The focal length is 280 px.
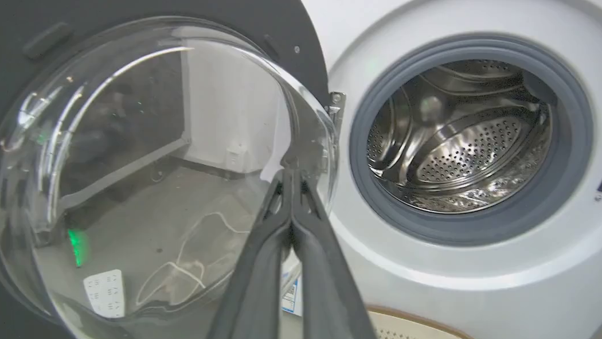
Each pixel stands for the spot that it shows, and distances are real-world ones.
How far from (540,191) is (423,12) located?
0.321 m

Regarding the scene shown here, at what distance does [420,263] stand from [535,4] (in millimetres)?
427

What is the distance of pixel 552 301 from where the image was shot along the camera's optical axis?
44.9 cm

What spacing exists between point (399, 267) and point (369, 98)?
1.047 ft

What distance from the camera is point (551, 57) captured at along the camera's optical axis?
34.3cm

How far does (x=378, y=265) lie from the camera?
527 mm

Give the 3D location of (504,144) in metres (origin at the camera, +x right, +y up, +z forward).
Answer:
(0.496, 0.060, 0.676)

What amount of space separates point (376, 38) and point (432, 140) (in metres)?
0.437

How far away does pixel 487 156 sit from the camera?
2.293ft

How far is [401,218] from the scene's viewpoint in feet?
1.656

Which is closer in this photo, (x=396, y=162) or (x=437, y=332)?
(x=437, y=332)

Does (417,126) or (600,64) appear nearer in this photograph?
(600,64)

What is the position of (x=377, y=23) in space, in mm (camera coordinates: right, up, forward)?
(104, 200, 376)

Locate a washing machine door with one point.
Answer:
(163, 152)

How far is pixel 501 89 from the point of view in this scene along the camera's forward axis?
24.96 inches

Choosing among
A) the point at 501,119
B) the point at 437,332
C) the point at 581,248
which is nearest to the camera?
the point at 581,248

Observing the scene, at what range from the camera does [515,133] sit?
0.659m

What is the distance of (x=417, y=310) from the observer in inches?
21.25
